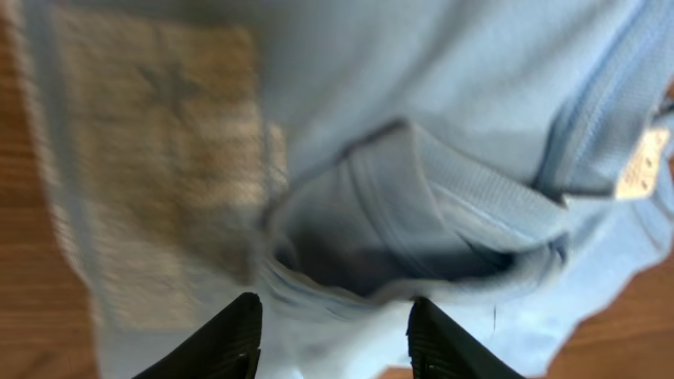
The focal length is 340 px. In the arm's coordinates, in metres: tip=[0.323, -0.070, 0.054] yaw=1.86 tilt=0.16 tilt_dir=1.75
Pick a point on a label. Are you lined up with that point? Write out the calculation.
Label: at (637, 179)
Going straight down, the gripper lands at: (321, 244)
Offset right in the picture ≈ 0.116 m
Offset up in the picture ≈ 0.022 m
Picture right, in the arm's axes = (cos(yaw), sin(yaw)) = (cos(1.86), sin(1.86)) = (-0.285, 0.958)
Picture up, in the arm's axes = (-sin(yaw), cos(yaw)) = (-0.958, -0.285)
Move = offset right * picture right + offset up * picture up = 0.116 * (-0.285, 0.958) + 0.022 * (-0.958, -0.285) = (-0.054, 0.105) m
New position = tip + move = (0.323, -0.070) + (-0.054, 0.105) = (0.269, 0.035) m
Distance to move = sqrt((-0.054)^2 + 0.105^2) = 0.118 m
Lined up (within 0.02 m)? 0.118 >= 0.02, so no
